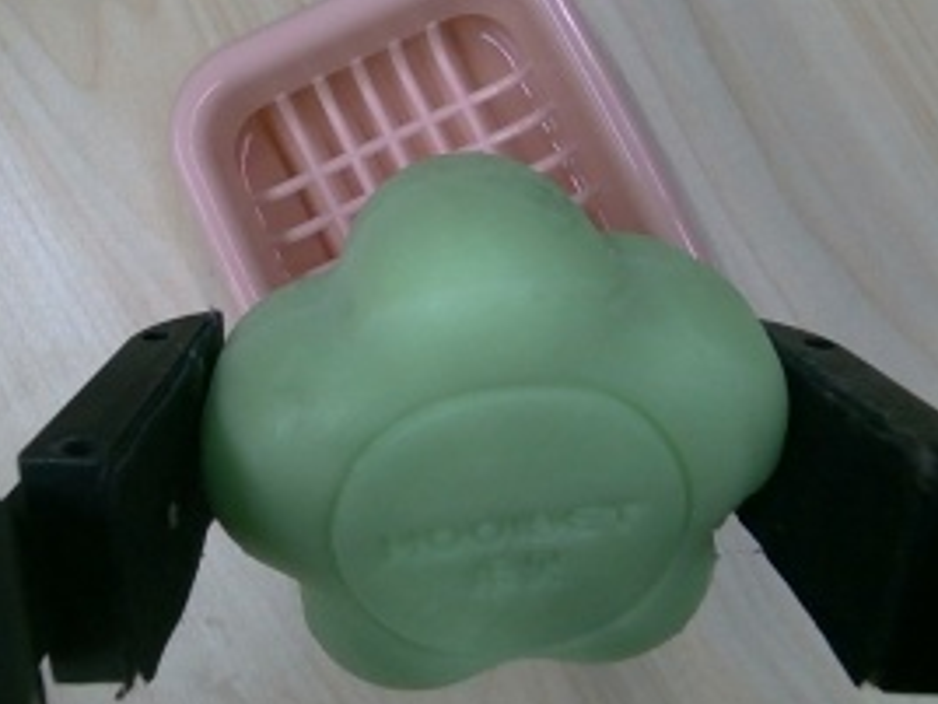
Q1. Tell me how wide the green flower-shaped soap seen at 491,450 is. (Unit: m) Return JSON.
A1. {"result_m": 0.055}

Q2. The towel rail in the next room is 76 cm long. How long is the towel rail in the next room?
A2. 76 cm

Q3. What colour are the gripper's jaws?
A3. The gripper's jaws are black.

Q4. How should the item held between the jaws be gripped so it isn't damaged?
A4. Hold it with gentle, even pressure on both sides so it doesn't get dented or slip out.

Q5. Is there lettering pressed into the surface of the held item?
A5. Yes, there is faint raised or pressed lettering on it.

